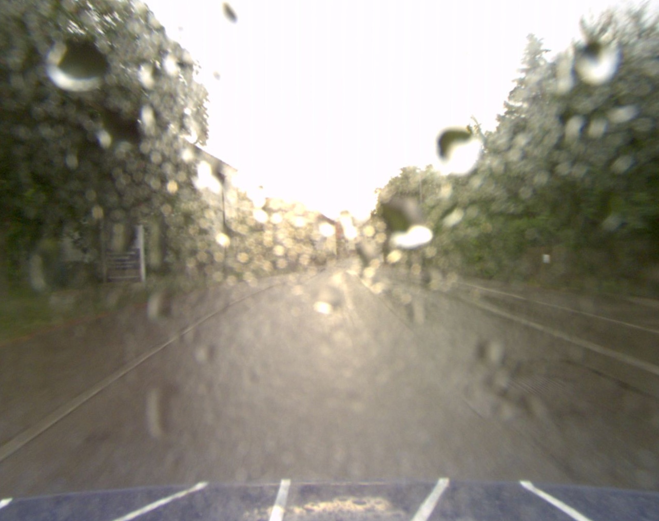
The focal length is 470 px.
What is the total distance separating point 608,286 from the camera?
11.7 m

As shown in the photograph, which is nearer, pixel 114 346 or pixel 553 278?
pixel 114 346

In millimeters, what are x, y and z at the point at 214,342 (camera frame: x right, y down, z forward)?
(-1996, 1378, 7831)

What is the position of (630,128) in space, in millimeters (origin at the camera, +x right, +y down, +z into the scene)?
(5099, -2288, 8515)

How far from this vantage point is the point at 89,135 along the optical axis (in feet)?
29.7

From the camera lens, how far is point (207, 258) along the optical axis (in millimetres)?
21713

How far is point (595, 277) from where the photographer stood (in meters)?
12.1

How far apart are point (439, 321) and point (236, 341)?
4488 mm

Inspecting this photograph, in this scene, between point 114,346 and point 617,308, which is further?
point 617,308

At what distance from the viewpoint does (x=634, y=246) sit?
9510 mm

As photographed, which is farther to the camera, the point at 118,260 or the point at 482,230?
the point at 482,230

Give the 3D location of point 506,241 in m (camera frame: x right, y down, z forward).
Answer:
(6.30, -0.73, 17.67)

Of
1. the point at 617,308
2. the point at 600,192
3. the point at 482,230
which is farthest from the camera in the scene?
the point at 482,230

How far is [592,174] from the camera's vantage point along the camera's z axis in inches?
401

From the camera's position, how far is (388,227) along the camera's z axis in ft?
216

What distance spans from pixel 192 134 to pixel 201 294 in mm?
5760

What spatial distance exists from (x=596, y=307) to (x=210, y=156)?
3039 centimetres

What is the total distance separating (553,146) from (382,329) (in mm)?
5414

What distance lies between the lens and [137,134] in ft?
31.7

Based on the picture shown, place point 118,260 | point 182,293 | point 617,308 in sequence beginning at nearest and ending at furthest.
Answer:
point 617,308 < point 118,260 < point 182,293

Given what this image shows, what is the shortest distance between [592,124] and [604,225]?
1.85 m

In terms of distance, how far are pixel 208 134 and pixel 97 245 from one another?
6.06 m

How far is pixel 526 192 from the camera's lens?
65.3 feet
